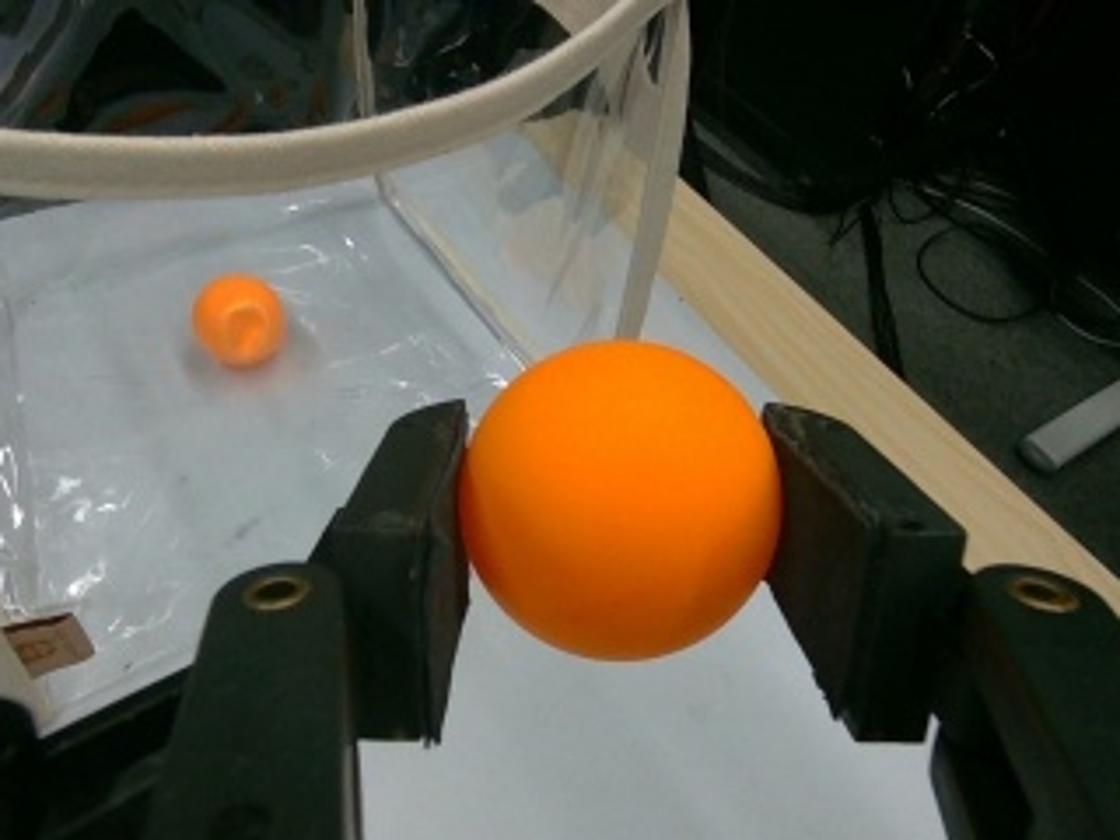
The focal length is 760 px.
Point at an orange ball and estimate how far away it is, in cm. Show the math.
Location: (236, 309)
Edge pixels: (194, 320), (285, 320)
Size in pixels = 285 − 194 = 91 px
Real size ≈ 3.8 cm
Depth = focal length × real size / size in pixels = 760 × 3.8 / 91 = 31.7 cm
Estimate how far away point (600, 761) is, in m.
0.274
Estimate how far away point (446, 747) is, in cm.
26.9
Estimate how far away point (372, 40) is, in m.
0.351
